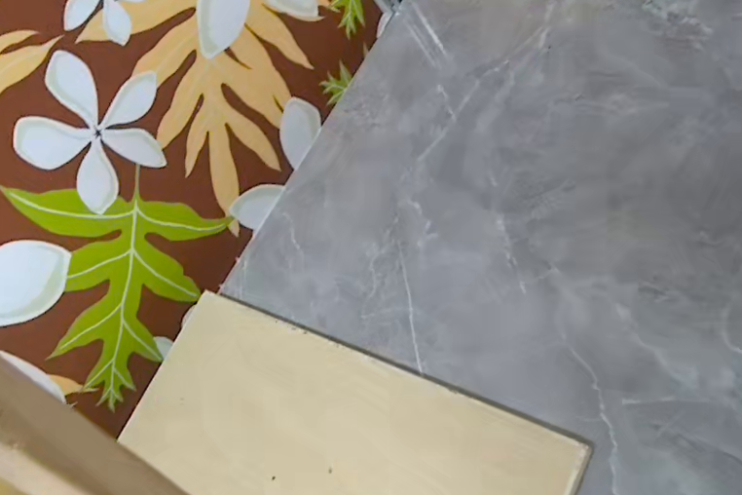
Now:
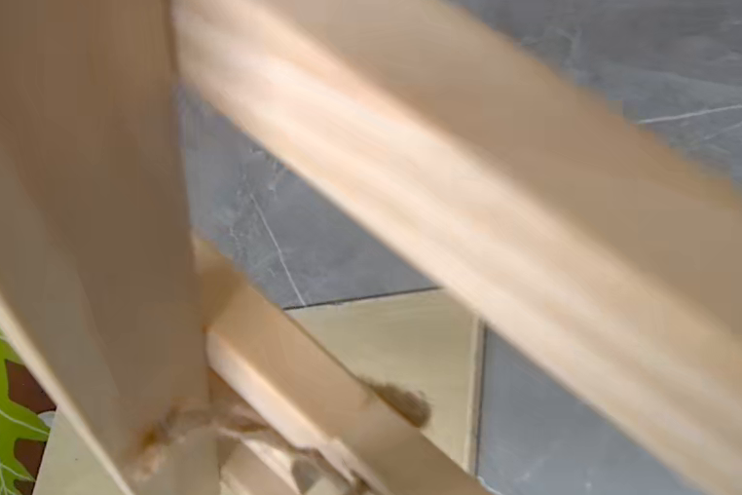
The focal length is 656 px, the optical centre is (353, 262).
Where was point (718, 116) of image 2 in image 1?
out of view
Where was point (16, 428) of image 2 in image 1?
[134, 343]
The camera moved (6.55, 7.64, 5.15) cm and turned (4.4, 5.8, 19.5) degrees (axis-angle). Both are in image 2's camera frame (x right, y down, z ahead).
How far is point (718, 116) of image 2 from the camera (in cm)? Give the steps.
Match in image 1: out of view, so can't triangulate
Depth ≈ 30.5 cm
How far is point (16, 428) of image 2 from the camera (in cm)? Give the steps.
Match in image 1: (134, 343)
Lens distortion: small, but non-square pixels can throw off triangulation
Depth ≈ 63.6 cm
